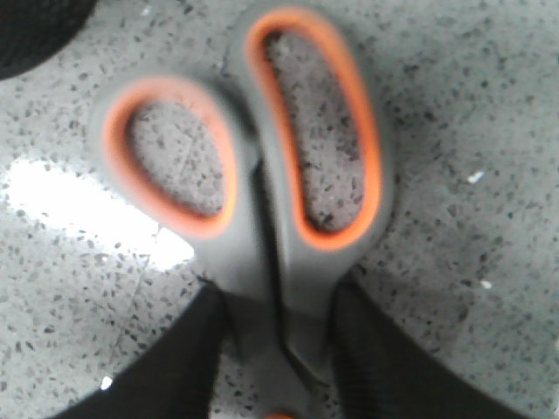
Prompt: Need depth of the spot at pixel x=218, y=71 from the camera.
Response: 11.4 centimetres

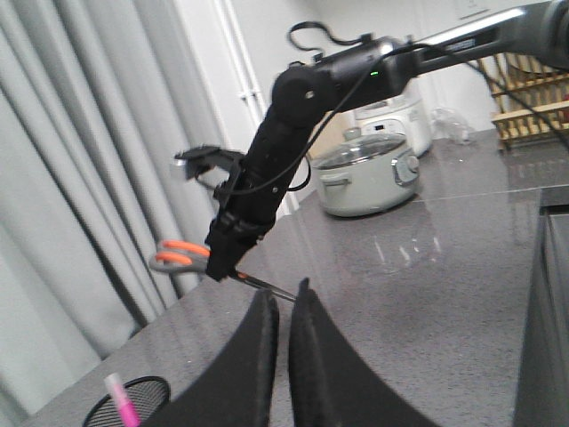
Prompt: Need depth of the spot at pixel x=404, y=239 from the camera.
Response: 83.3 centimetres

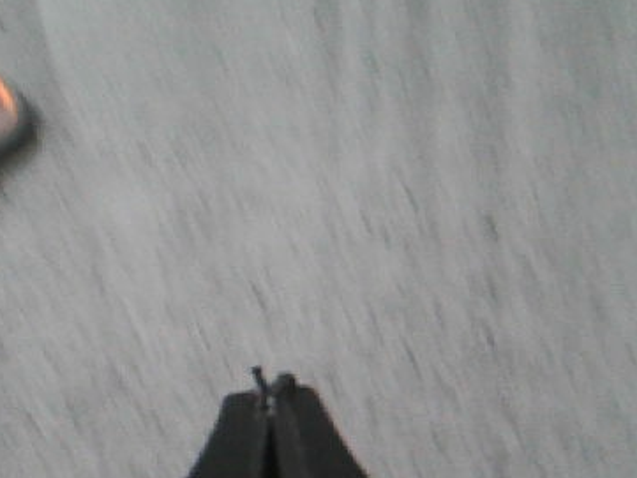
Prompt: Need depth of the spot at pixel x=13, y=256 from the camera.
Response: 26.4 centimetres

